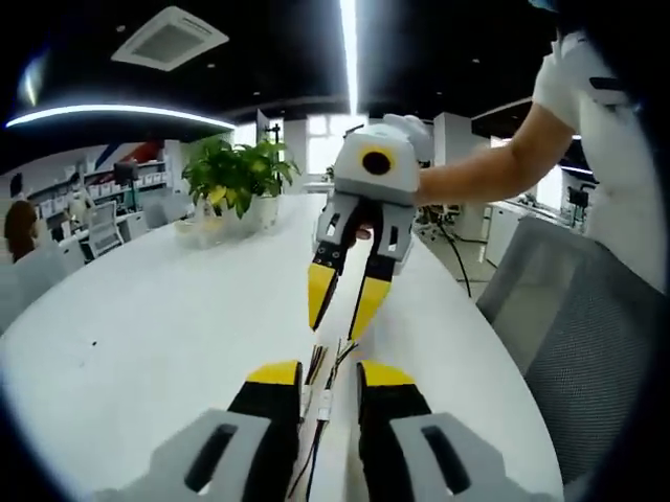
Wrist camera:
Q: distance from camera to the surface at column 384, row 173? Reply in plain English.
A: The surface at column 384, row 173 is at a depth of 0.175 m.
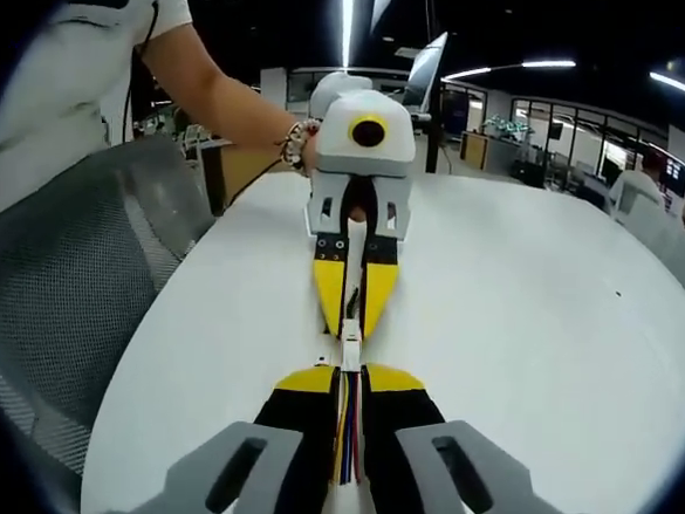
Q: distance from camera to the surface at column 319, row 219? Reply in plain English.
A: The surface at column 319, row 219 is at a depth of 0.178 m.
